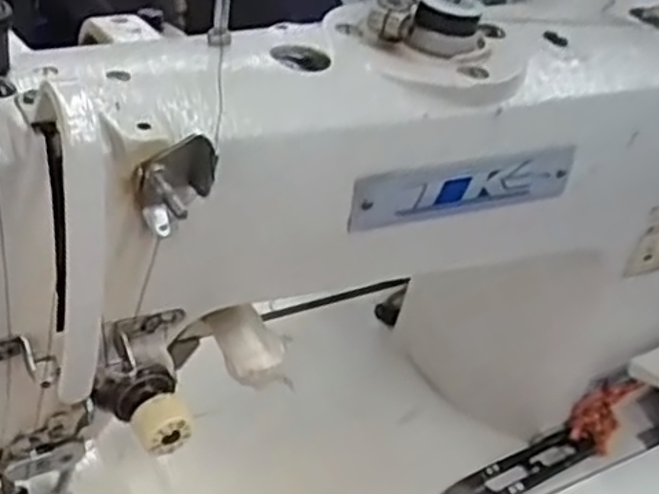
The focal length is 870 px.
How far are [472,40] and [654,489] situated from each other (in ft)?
0.921

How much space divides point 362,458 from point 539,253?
143mm

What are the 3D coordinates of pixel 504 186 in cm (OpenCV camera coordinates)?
(6.5, -2.2, 34.6)

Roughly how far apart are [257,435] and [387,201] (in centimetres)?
19.2

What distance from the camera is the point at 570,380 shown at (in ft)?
1.599

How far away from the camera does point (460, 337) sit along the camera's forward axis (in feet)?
1.691

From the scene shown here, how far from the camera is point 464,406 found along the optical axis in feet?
1.700

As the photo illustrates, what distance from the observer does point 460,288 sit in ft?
1.681

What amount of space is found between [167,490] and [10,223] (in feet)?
0.706

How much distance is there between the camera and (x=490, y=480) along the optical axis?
1.528ft

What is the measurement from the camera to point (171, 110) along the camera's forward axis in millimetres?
264

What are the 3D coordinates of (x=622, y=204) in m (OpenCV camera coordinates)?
(0.135, -0.018, 0.428)

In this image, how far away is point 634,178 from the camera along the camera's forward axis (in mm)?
417

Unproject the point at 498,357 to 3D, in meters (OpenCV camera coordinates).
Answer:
(0.094, 0.064, 0.503)

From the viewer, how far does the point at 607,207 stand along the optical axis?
1.430 ft

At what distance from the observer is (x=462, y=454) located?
1.569ft
